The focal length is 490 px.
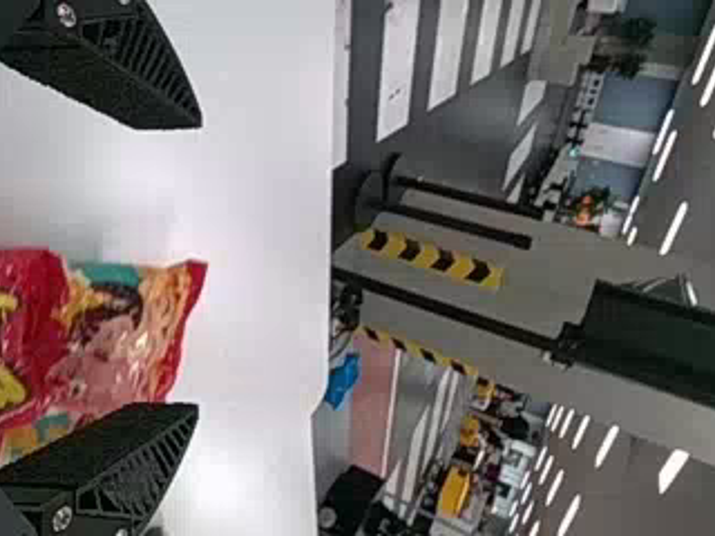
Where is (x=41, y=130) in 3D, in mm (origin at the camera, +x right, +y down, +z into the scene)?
(-185, -81, 291)

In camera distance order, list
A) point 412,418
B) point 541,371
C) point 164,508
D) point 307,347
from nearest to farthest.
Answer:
1. point 164,508
2. point 307,347
3. point 541,371
4. point 412,418

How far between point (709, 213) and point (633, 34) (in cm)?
851.6

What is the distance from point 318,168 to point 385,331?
2376 mm

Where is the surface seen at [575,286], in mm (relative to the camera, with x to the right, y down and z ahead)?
(1094, 96, 2380)

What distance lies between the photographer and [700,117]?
28.656 feet

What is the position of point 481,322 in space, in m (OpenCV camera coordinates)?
(0.422, 0.186, 1.630)

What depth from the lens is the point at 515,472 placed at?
44.182 ft

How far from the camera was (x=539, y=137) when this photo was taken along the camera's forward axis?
29.384 feet

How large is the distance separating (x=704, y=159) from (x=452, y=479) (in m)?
6.977

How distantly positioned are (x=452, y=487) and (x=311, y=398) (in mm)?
9197

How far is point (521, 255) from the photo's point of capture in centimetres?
259.3

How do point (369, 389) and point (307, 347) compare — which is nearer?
point (307, 347)

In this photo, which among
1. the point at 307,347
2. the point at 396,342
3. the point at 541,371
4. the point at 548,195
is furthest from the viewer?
the point at 548,195

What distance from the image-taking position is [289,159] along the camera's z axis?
52.1cm

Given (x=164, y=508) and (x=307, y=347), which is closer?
(x=164, y=508)

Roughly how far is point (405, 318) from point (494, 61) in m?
2.720

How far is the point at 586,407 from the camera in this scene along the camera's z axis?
8.076 feet

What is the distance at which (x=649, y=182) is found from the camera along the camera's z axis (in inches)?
455.26

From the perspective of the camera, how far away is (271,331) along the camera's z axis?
0.599 m

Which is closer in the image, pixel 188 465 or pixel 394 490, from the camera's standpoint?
pixel 188 465

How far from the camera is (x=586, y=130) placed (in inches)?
547.40

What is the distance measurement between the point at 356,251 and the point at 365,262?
0.264 feet
